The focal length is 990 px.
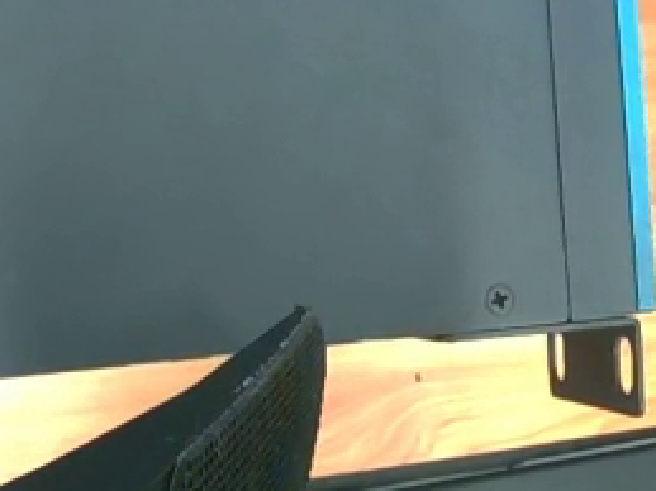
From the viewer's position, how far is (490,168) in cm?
18.4

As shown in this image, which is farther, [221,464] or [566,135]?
[566,135]

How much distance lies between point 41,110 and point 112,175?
0.015 m

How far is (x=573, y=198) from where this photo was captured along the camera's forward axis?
18.8 cm

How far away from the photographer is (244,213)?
0.573 ft

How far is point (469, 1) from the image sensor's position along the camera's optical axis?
184mm

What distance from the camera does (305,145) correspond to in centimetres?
17.7

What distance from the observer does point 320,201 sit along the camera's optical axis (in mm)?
177

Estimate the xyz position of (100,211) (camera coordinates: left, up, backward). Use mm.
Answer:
(36, 6, -170)

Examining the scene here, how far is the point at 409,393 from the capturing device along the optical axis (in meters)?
0.512

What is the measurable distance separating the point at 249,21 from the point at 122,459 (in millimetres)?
101

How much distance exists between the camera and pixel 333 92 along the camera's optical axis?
0.586 feet

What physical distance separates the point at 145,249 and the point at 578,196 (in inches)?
3.17

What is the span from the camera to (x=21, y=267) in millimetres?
167

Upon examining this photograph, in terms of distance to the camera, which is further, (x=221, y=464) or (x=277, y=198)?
(x=277, y=198)

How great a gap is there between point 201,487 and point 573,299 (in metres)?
0.112

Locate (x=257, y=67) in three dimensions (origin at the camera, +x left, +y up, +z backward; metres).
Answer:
(0.012, 0.031, -0.176)

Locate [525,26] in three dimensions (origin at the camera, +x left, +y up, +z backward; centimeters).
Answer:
(-3.8, 4.2, -18.6)

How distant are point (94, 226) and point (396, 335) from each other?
54 mm
